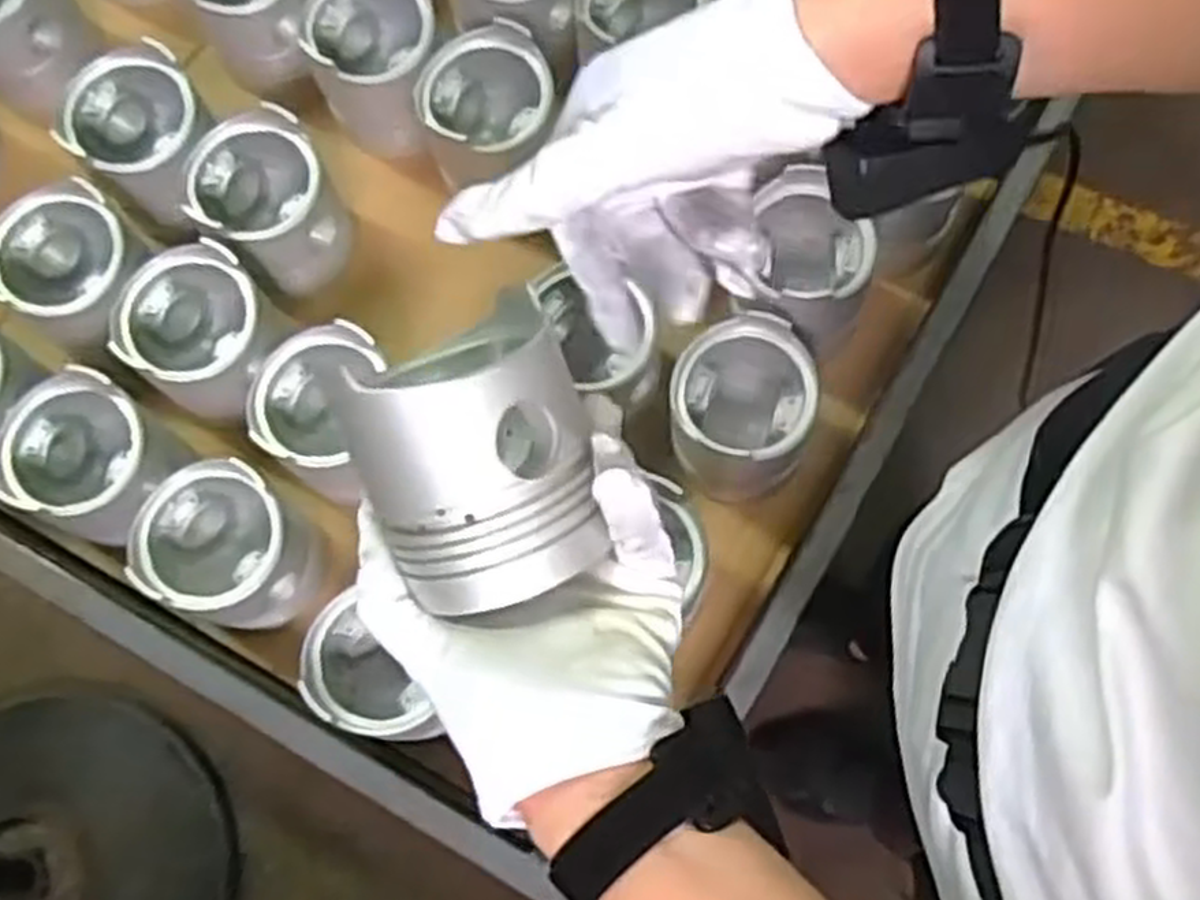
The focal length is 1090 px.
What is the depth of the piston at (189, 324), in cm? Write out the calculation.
Edge pixels: (132, 277), (258, 374)
True size ≈ 9.8 cm
Size in pixels = sqrt((258 - 132)^2 + (374 - 277)^2) = 159 px
Depth = focal length * true size / size in pixels = 1090 * 9.8 / 159 = 67.2 cm
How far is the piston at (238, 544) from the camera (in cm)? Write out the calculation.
Edge pixels: (126, 546), (324, 544)
True size ≈ 11.7 cm
Size in pixels = sqrt((324 - 126)^2 + (546 - 544)^2) = 198 px
Depth = focal length * true size / size in pixels = 1090 * 11.7 / 198 = 64.4 cm
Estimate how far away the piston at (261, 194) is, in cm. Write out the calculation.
Edge pixels: (197, 142), (348, 269)
True size ≈ 12.5 cm
Size in pixels = sqrt((348 - 197)^2 + (269 - 142)^2) = 197 px
Depth = focal length * true size / size in pixels = 1090 * 12.5 / 197 = 69.2 cm
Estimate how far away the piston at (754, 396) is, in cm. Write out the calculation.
Edge pixels: (742, 312), (742, 504)
True size ≈ 11.6 cm
Size in pixels = 504 - 312 = 192 px
Depth = focal length * true size / size in pixels = 1090 * 11.6 / 192 = 65.9 cm
